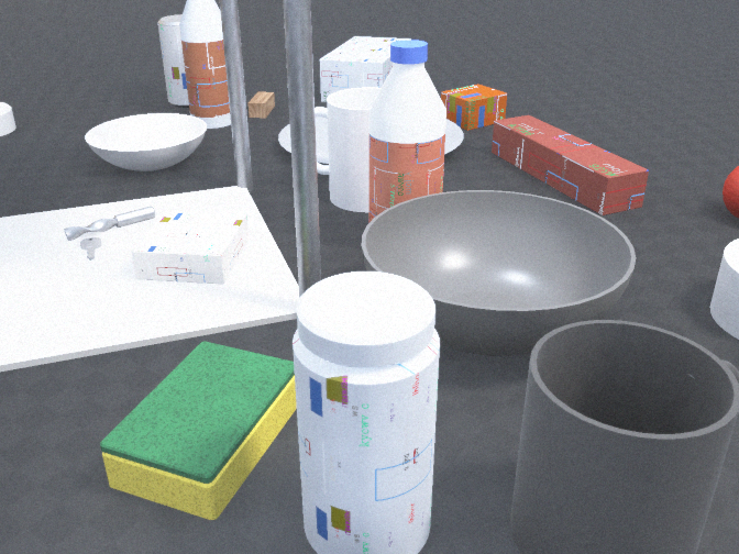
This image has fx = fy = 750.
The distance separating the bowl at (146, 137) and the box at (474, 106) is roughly 42.1 cm.
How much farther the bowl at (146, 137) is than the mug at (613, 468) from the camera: 61.0 cm.
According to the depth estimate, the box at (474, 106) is 97.8 cm from the camera.
